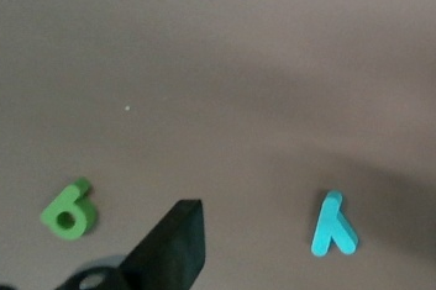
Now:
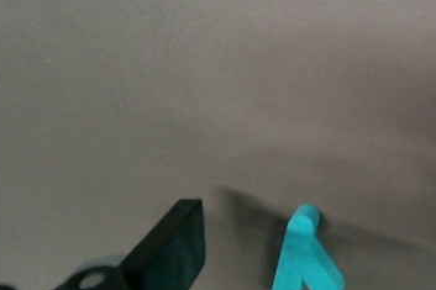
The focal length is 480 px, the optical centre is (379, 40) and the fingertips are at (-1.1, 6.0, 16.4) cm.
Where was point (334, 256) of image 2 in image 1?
[351, 222]
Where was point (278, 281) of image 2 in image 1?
[316, 238]
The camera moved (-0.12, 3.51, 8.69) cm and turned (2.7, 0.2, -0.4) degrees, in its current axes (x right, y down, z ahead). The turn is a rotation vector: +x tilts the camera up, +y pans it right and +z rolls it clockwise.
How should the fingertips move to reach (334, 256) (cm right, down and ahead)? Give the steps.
Match in image 1: (351, 222)
Lens distortion: small
With the camera's turn undone = (351, 222) rotated by (-2.7, -0.2, 0.4) degrees = (347, 248)
Shift in x = 347 − 334 = 13 px
Pixels from centre = 347 − 379 = -32 px
Depth = (focal length × move right − pixels from centre × move ahead) ÷ shift = (480 × (-0.12) − (-32) × 8.69) ÷ 13 = (-57.6 − (-278.08)) ÷ 13 = 220.48 ÷ 13 = 17.0 cm
Right of the camera = (x − centre x) × depth ÷ focal length = (334 − 379) × 17.0 ÷ 480 = -1.6 cm
Down from the camera = (y − centre y) × depth ÷ focal length = (256 − 40) × 17.0 ÷ 480 = 7.7 cm
Offset = (right, down, depth) − fingertips = (-1.6, 7.7, 17.0) − (-1.1, 6.0, 16.4) = (-0.5, 1.7, 0.6) cm
Between the fingers? maybe
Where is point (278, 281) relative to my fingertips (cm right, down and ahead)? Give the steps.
Match in image 1: (316, 238)
Lens distortion: small
With the camera's turn undone = (316, 238) rotated by (-2.7, -0.2, 0.4) degrees = (311, 265)
Shift in x = 311 − 278 = 33 px
Pixels from centre = 311 − 379 = -68 px
Depth = (focal length × move right − pixels from centre × move ahead) ÷ shift = (480 × (-0.12) − (-68) × 8.69) ÷ 33 = (-57.6 − (-590.92)) ÷ 33 = 533.32 ÷ 33 = 16.2 cm
Right of the camera ≈ -3.5 cm
Down from the camera ≈ 8.3 cm
Offset = (right, down, depth) − fingertips = (-3.5, 8.3, 16.2) − (-1.1, 6.0, 16.4) = (-2.4, 2.3, -0.2) cm
Between the fingers? no
